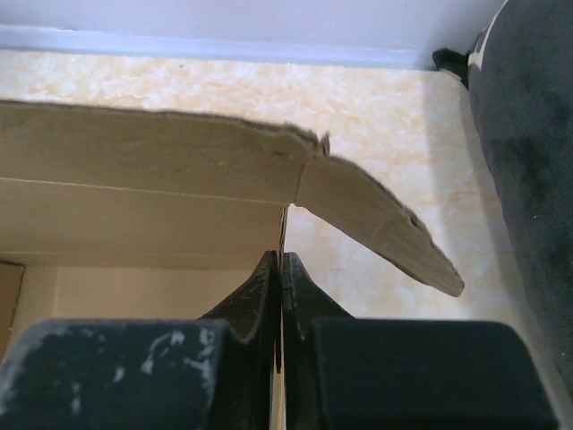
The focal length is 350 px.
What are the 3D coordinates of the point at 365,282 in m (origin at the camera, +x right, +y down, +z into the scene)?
(0.081, 0.066, 0.358)

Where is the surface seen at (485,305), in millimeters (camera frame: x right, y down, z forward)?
(198, 87, 346)

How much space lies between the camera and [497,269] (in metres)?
0.358

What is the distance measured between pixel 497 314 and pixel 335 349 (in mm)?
380

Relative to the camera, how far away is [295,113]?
0.433m

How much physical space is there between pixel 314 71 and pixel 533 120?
10.71 inches

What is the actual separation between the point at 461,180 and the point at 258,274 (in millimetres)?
352

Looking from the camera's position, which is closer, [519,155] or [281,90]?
[519,155]

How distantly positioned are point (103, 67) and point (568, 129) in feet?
1.706

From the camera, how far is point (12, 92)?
463mm

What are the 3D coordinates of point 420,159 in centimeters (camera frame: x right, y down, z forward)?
(15.5, -6.7, 40.5)

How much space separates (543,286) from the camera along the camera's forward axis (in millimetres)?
260

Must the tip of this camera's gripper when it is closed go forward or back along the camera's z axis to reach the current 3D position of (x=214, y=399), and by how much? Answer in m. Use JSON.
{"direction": "back", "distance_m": 0.117}

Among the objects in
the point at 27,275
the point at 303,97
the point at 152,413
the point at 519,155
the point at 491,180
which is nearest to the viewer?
the point at 152,413

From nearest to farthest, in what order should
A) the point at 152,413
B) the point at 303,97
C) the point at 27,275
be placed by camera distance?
1. the point at 152,413
2. the point at 27,275
3. the point at 303,97

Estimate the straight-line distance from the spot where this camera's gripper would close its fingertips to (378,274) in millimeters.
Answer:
237

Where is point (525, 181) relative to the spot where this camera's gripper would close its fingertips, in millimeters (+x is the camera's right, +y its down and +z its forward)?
(190, -48, 121)

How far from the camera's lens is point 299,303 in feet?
0.299

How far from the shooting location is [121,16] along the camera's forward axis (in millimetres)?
461

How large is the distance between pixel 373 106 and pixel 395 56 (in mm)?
88

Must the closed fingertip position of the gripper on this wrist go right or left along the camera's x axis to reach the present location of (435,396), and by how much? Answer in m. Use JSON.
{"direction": "right", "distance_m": 0.016}

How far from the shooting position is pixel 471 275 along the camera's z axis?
357mm

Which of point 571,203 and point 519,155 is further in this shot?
point 519,155

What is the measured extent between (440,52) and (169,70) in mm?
357

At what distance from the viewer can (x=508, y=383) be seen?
30 mm

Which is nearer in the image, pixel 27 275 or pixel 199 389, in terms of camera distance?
pixel 199 389

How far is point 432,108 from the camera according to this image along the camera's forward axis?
0.428 m
